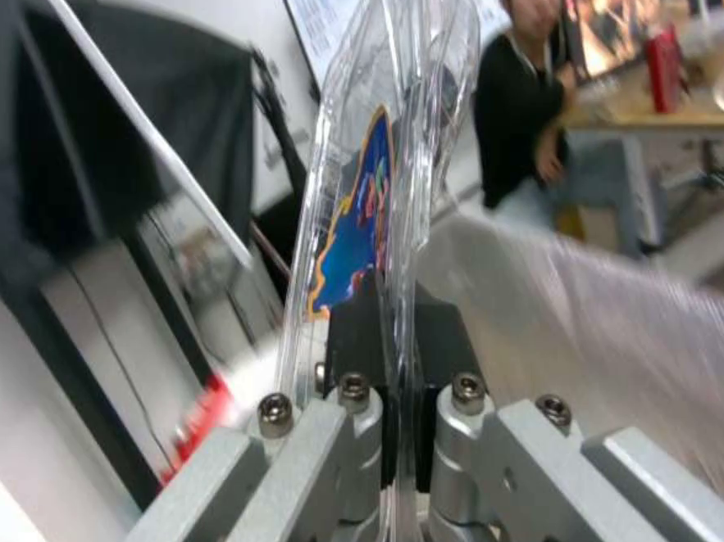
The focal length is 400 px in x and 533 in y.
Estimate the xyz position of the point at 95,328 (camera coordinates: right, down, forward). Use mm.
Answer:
(-635, 104, 918)

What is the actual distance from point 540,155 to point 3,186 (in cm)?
149.5

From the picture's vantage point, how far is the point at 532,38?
133.2cm

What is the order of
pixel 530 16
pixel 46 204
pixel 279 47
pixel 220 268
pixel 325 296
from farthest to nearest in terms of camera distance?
pixel 279 47 → pixel 220 268 → pixel 530 16 → pixel 46 204 → pixel 325 296

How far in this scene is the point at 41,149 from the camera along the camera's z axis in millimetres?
794

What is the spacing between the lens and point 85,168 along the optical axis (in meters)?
0.867

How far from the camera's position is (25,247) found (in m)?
0.735

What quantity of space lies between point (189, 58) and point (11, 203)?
51.0cm

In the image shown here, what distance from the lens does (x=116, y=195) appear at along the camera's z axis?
941 millimetres

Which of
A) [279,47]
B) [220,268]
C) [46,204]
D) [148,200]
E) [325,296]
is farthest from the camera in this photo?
[279,47]

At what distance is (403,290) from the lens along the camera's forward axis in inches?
4.69

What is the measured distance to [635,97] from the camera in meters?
1.093

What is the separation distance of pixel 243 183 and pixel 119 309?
1.377ft

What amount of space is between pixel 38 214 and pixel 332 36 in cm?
168.9

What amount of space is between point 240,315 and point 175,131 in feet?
3.014

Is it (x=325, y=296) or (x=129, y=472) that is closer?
(x=325, y=296)

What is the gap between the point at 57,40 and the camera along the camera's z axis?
82.5 cm

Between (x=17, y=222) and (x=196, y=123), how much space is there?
0.454 metres

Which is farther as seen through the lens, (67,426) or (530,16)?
(530,16)

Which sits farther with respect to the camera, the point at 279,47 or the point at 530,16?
the point at 279,47

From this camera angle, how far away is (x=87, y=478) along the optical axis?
81.6 centimetres

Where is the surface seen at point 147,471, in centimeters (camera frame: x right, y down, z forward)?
(-48.1, 33.9, 86.5)

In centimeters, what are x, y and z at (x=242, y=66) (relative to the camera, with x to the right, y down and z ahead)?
(-36.0, -45.9, 118.0)
